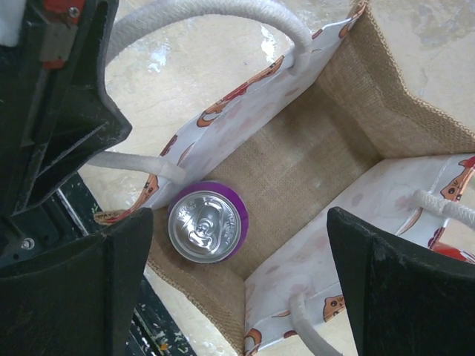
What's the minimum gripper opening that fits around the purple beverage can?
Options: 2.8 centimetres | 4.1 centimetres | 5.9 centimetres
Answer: 5.9 centimetres
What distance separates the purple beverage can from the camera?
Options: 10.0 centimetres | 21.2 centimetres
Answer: 21.2 centimetres
